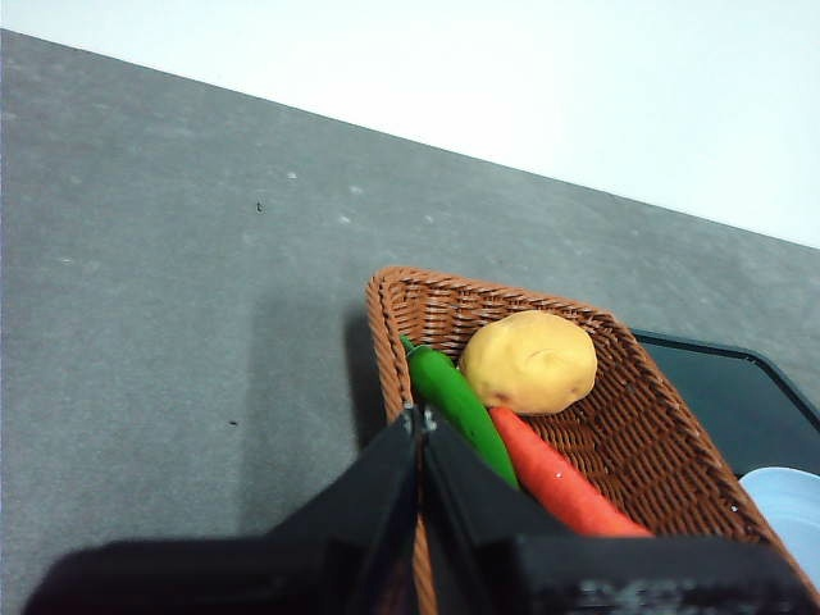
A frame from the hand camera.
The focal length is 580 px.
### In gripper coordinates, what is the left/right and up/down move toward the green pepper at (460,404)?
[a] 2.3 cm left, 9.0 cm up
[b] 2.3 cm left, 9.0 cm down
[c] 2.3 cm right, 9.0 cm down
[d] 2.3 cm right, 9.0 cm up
c

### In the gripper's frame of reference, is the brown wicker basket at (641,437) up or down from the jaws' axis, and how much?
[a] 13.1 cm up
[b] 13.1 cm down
b

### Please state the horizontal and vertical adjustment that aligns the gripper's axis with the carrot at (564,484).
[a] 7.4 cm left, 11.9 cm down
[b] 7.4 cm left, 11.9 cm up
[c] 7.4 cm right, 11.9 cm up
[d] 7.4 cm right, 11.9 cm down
d

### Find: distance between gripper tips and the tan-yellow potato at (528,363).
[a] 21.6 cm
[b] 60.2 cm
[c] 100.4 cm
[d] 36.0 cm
a

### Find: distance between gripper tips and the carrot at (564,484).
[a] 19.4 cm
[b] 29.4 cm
a

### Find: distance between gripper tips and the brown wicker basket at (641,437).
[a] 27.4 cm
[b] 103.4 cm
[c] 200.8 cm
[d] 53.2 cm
a

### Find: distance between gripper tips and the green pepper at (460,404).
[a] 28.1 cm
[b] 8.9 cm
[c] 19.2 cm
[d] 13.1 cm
c

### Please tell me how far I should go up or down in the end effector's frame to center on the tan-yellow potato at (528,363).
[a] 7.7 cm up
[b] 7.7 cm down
b

